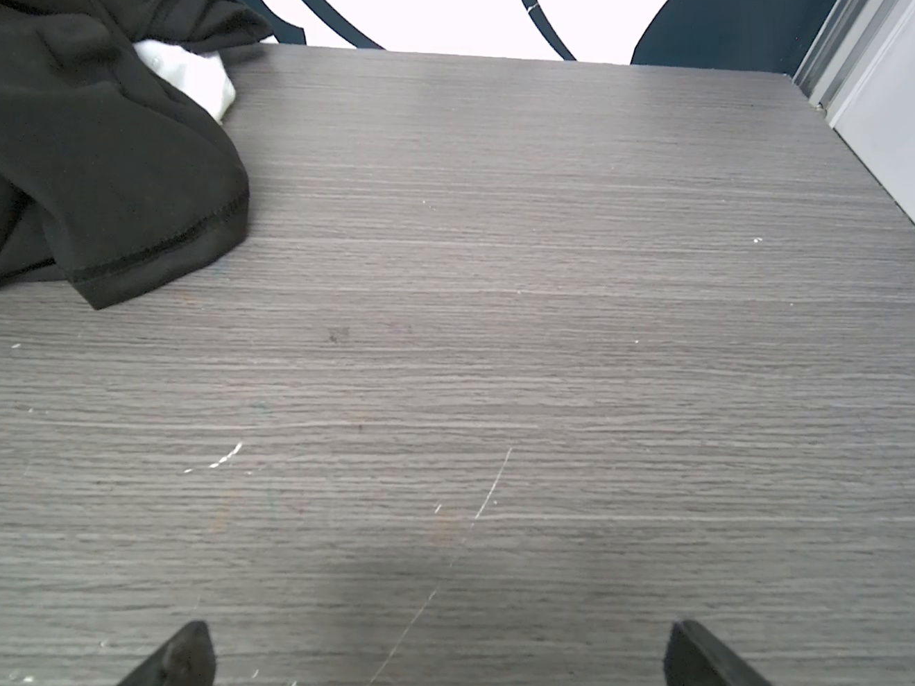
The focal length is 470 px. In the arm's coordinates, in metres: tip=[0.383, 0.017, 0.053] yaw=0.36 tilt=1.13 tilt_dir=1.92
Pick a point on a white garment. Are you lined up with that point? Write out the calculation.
White garment: pixel (194, 73)
Going straight down, the gripper lands at: (438, 676)
Offset right in the image ≈ -0.142 m
Offset up in the image ≈ 0.283 m
Image right, in the arm's axes = (cos(yaw), sin(yaw)) = (cos(0.36), sin(0.36)) = (0.936, 0.352)
Image up, in the arm's axes = (-sin(yaw), cos(yaw)) = (-0.352, 0.936)
Move = offset right × image right + offset up × image up = -0.142 × (0.936, 0.352) + 0.283 × (-0.352, 0.936) = (-0.233, 0.215) m
Target = tip + move = (0.383, 0.017) + (-0.233, 0.215) = (0.150, 0.232) m
Distance to move = √((-0.233)² + 0.215²) = 0.317 m
Lined up (within 0.02 m)? 0.317 ≥ 0.02, so no
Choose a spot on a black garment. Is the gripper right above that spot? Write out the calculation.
Black garment: pixel (69, 171)
Going straight down, the gripper lands at: (438, 676)
Offset right in the image ≈ -0.142 m
Offset up in the image ≈ 0.153 m
Image right, in the arm's axes = (cos(yaw), sin(yaw)) = (cos(0.36), sin(0.36)) = (0.936, 0.352)
Image up, in the arm's axes = (-sin(yaw), cos(yaw)) = (-0.352, 0.936)
Move = offset right × image right + offset up × image up = -0.142 × (0.936, 0.352) + 0.153 × (-0.352, 0.936) = (-0.187, 0.093) m
Target = tip + move = (0.383, 0.017) + (-0.187, 0.093) = (0.196, 0.110) m
Distance to move = √((-0.187)² + 0.093²) = 0.209 m
Lined up (within 0.02 m)? 0.209 ≥ 0.02, so no
